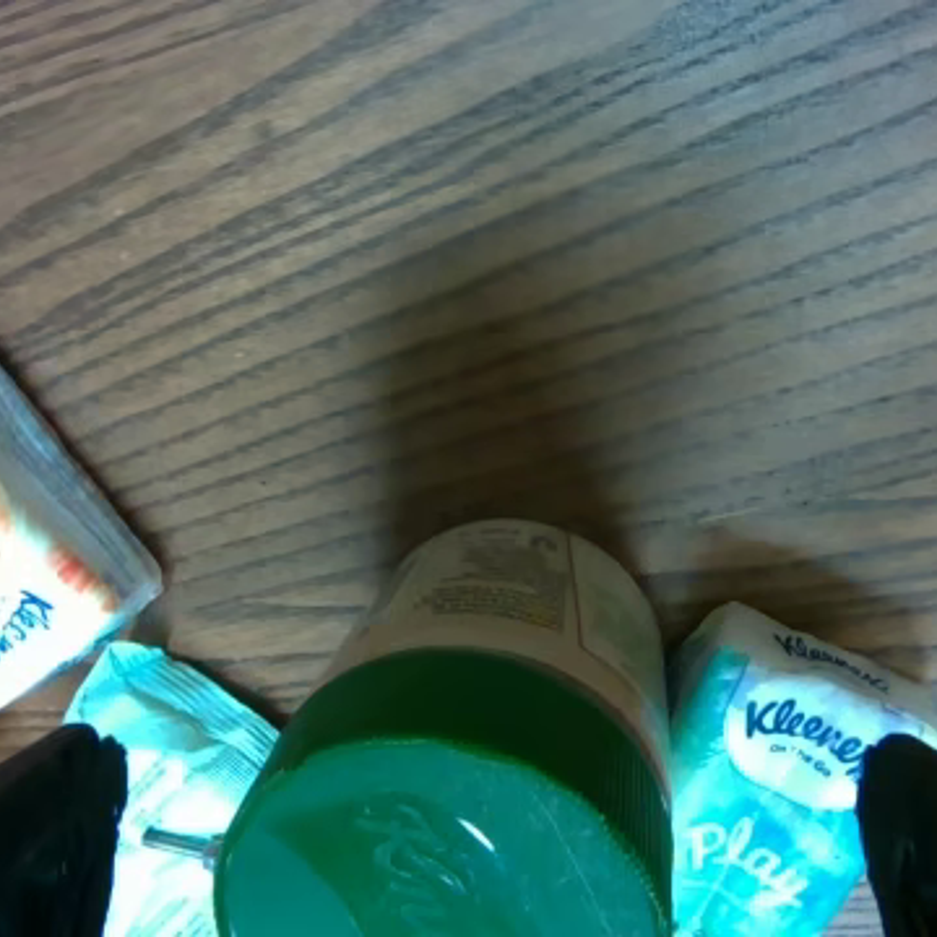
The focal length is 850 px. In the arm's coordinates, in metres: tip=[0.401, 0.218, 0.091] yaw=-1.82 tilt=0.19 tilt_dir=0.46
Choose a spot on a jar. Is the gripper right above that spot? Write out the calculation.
Jar: pixel (464, 779)
Spot straight below the gripper: (525, 684)
Offset right in the image ≈ -0.006 m
Offset up in the image ≈ -0.007 m
Image right, in the arm's axes = (cos(yaw), sin(yaw)) = (cos(-1.82), sin(-1.82)) = (-0.247, -0.969)
Image up, in the arm's axes = (-sin(yaw), cos(yaw)) = (0.969, -0.247)
Move = offset right · image right + offset up · image up = -0.006 · (-0.247, -0.969) + (-0.007) · (0.969, -0.247) = (-0.005, 0.008) m
New position = tip + move = (0.401, 0.218) + (-0.005, 0.008) = (0.396, 0.226) m
Distance to move = √((-0.005)² + 0.008²) = 0.009 m
Lined up (within 0.02 m)? 0.009 < 0.02, so yes
